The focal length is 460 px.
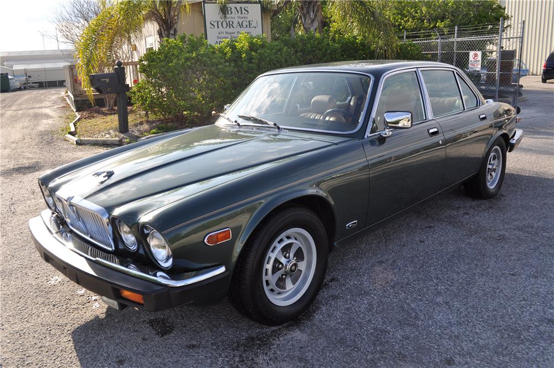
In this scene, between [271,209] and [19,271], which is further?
[19,271]

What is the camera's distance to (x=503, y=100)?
13.5 meters

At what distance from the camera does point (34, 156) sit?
8703 mm

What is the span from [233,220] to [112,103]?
43.3ft

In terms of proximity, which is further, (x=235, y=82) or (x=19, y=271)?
(x=235, y=82)

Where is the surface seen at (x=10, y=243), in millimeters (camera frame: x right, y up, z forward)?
(-2581, -576, 4453)

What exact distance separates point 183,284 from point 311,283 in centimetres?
103

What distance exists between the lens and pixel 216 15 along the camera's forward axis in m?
13.4

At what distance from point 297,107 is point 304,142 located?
625 mm

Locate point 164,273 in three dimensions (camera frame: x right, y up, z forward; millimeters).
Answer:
(-605, -480, 2471)

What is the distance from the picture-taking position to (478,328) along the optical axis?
289 centimetres

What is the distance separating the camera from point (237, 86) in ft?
35.6

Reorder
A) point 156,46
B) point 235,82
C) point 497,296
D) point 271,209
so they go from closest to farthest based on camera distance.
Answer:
point 271,209 < point 497,296 < point 235,82 < point 156,46

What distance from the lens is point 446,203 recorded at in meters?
5.27

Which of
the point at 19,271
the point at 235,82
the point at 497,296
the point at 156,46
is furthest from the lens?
the point at 156,46

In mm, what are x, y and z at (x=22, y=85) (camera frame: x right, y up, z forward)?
(-19561, 7573, 35438)

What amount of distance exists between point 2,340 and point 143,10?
434 inches

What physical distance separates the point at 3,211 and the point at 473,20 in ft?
64.4

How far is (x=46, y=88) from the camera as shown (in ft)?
112

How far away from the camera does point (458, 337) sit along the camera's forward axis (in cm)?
281

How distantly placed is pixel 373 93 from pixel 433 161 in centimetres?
93

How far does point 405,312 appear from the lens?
3.09m

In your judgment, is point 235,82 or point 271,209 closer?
point 271,209
